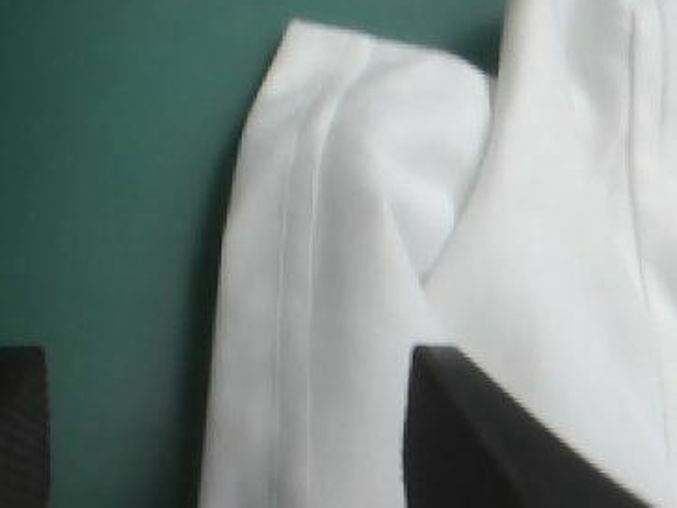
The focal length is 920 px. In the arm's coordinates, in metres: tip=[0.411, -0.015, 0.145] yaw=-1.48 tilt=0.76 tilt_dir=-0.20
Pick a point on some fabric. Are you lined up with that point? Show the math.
Fabric: at (597, 222)
Going straight down, the gripper lands at: (141, 449)
Error right in the image ≈ 0.116 m
Error up in the image ≈ 0.054 m
Image right, in the arm's axes = (cos(yaw), sin(yaw)) = (cos(-1.48), sin(-1.48)) = (0.091, -0.996)
Image up, in the arm's axes = (-sin(yaw), cos(yaw)) = (0.996, 0.091)
Move = error right × image right + error up × image up = 0.116 × (0.091, -0.996) + 0.054 × (0.996, 0.091) = (0.064, -0.111) m
New position = tip + move = (0.411, -0.015) + (0.064, -0.111) = (0.475, -0.126) m
Length of the move = √(0.064² + (-0.111)²) = 0.128 m
Lined up (within 0.02 m)? 0.128 ≥ 0.02, so no
